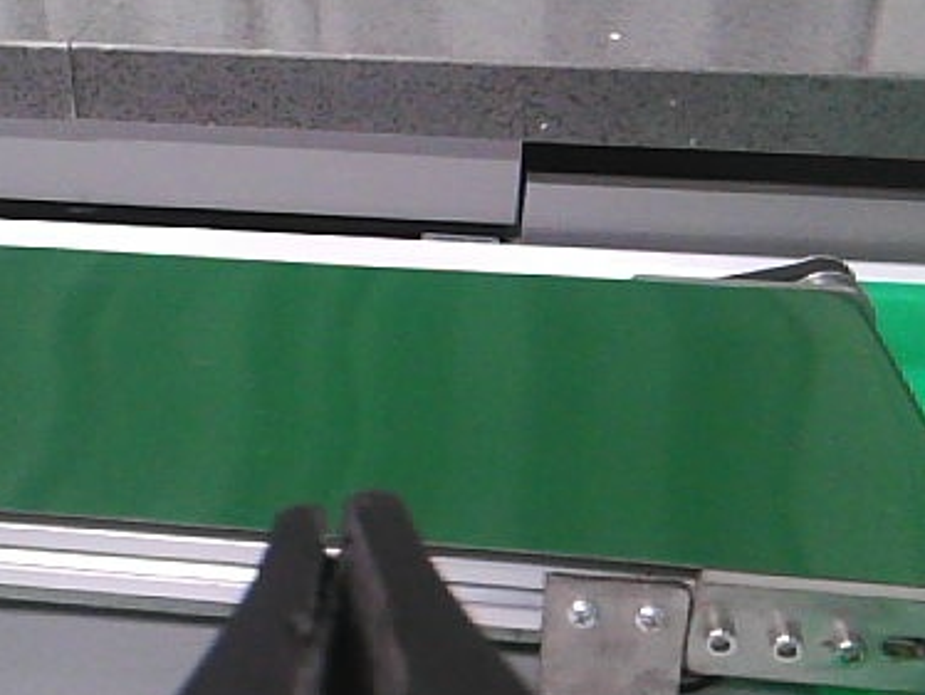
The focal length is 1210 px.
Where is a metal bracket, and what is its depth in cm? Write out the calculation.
Position in the image: (612, 626)
Opposite edges: (541, 677), (678, 690)
Apparent size = √((678 - 541)² + (690 - 677)²) = 138 px
True size ≈ 3.3 cm
Depth = focal length · true size / apparent size = 1210 · 3.3 / 138 = 28.9 cm
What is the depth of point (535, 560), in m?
0.297
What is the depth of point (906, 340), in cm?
50.1
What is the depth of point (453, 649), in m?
0.085
